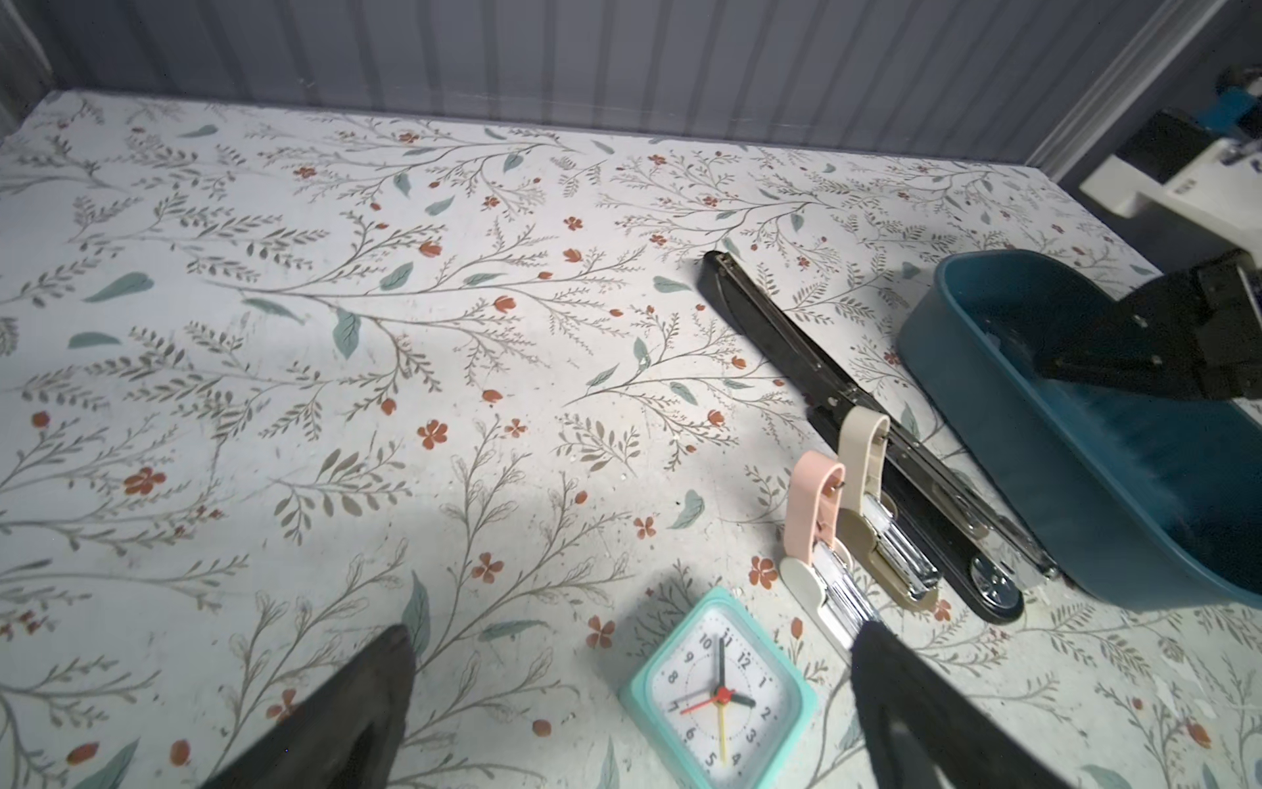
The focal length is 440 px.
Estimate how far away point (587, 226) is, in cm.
38.2
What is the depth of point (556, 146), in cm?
44.0
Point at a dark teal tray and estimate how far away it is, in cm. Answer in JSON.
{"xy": [1098, 472], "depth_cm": 24.1}
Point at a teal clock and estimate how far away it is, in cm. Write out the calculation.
Pixel: (716, 699)
Edges: (662, 757), (781, 651)
Apparent size = √((781 − 662)² + (757 − 651)²) = 159 px
Actual size ≈ 6.4 cm
Depth = focal length × actual size / apparent size = 440 × 6.4 / 159 = 17.7 cm
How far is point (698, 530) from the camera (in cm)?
25.0
